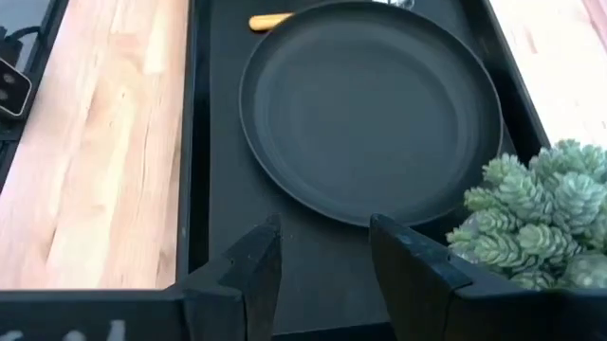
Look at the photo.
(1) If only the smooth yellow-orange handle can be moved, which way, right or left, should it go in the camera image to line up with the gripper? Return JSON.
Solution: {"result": "right"}
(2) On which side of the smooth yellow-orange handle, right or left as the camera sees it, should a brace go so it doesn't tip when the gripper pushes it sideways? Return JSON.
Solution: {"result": "left"}
